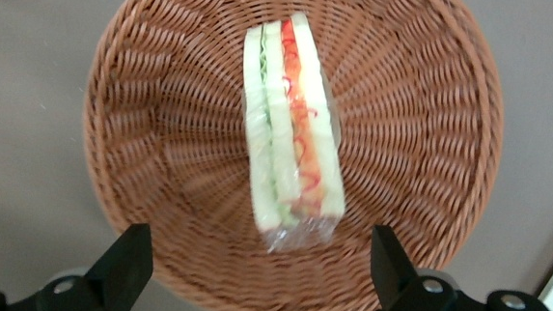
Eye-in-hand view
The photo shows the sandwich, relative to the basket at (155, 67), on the right.
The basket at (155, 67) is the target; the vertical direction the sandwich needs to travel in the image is up.
